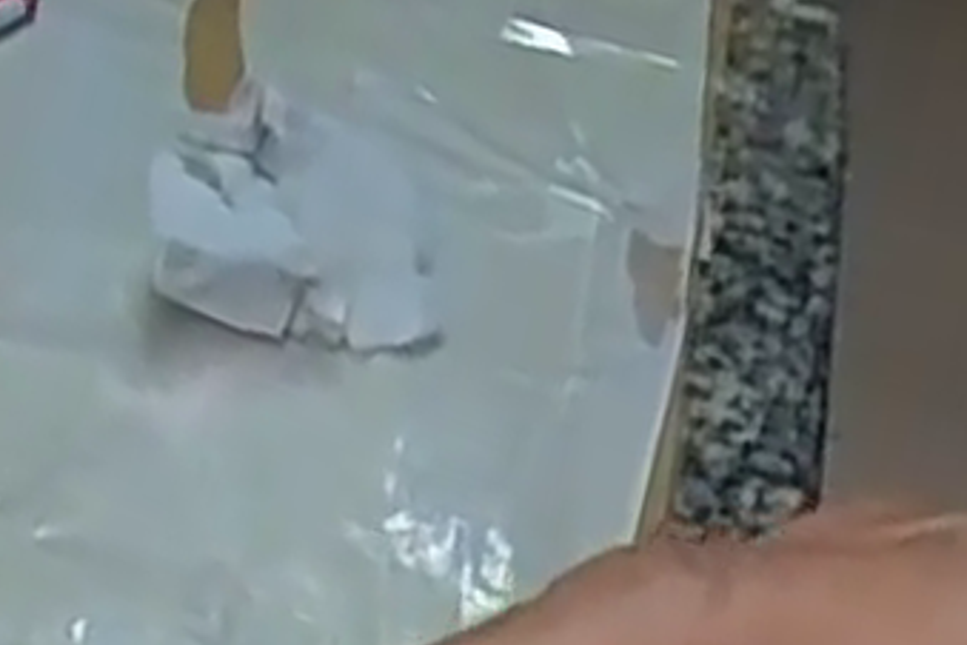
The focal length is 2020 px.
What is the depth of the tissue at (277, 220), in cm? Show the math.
Endpoints: (150, 222), (431, 222)
Real size ~ 5.5 cm
Size in the image = 431 - 150 = 281 px
Depth = focal length * real size / size in the image = 2020 * 5.5 / 281 = 39.5 cm
